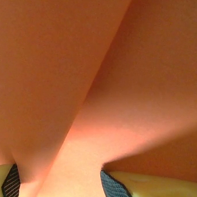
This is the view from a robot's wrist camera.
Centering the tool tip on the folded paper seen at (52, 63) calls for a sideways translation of five millimetres left.
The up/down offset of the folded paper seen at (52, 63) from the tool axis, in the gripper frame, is forty-nine millimetres up.
